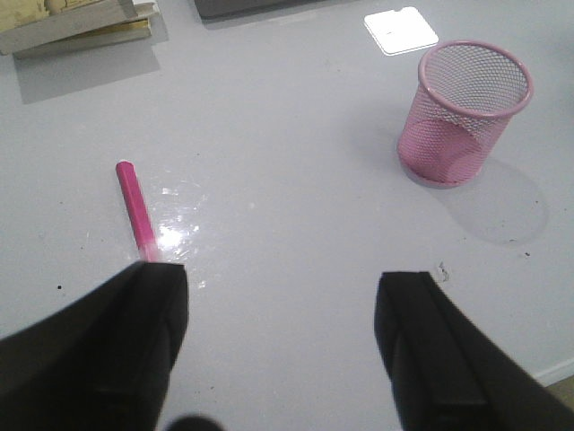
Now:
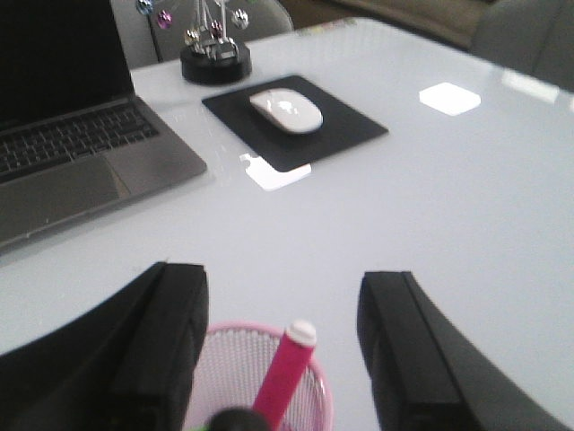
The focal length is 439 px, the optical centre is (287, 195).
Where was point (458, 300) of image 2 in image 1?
out of view
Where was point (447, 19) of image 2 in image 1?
out of view
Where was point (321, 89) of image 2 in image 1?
out of view
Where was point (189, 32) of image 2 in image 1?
out of view
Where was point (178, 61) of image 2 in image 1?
out of view
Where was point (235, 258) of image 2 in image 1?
[440, 39]
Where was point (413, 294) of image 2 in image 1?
on the gripper
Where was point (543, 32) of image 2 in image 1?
out of view
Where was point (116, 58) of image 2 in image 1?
out of view
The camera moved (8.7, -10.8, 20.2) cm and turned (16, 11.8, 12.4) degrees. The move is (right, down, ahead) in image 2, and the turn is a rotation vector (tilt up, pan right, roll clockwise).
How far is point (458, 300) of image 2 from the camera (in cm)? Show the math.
Match in image 1: out of view, so can't triangulate
Depth ≈ 35.4 cm
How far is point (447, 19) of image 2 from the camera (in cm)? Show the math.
Match in image 1: out of view, so can't triangulate
Depth ≈ 119.2 cm
